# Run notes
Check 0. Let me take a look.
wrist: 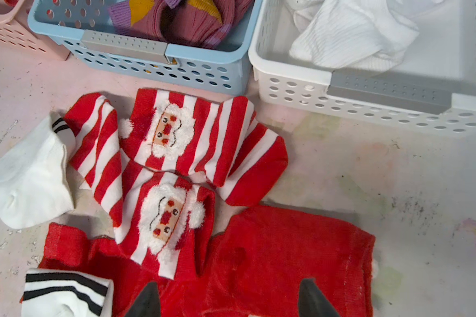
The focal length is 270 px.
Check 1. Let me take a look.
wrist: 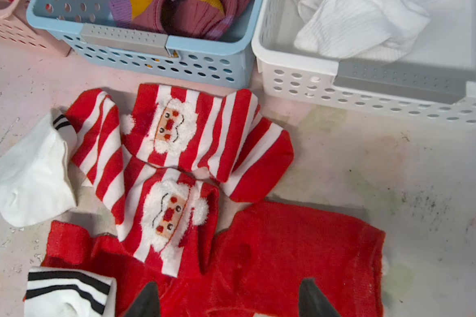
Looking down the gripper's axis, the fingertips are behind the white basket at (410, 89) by 0.120 meters.
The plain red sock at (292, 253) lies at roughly 0.228 meters from the camera.
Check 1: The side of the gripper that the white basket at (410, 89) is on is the right.
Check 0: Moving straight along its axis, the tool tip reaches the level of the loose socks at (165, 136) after 0.195 meters.
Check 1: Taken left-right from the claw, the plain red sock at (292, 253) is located 0.057 meters right.
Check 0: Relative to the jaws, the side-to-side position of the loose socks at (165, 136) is 0.061 meters left.
